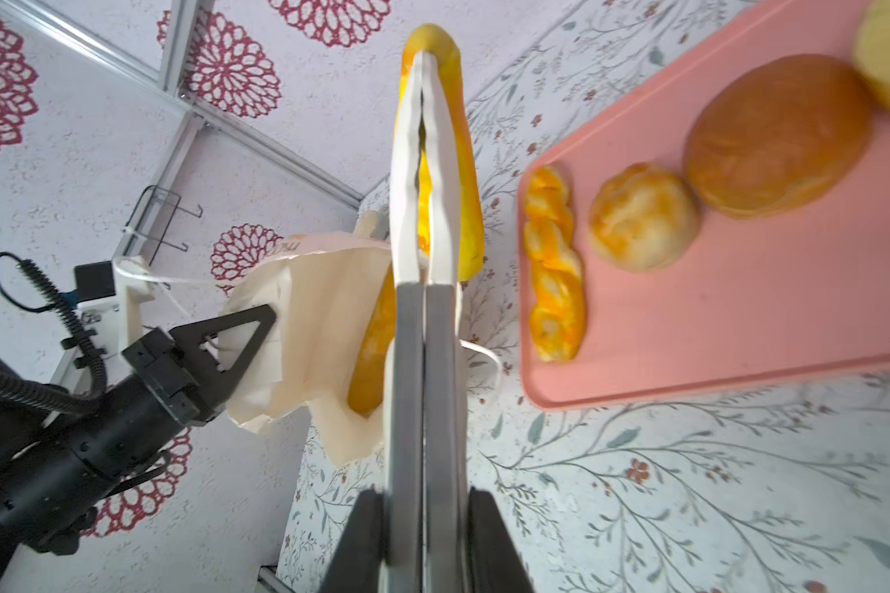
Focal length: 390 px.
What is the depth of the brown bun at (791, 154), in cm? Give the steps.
Actual size ≈ 8.4 cm
Edges: (738, 78), (820, 196)
Size in the image = √((820 - 738)² + (196 - 78)²) = 144 px
Depth = focal length × actual size / size in the image = 390 × 8.4 / 144 = 22.8 cm
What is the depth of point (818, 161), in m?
0.220
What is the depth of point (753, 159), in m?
0.235
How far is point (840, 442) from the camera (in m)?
0.199
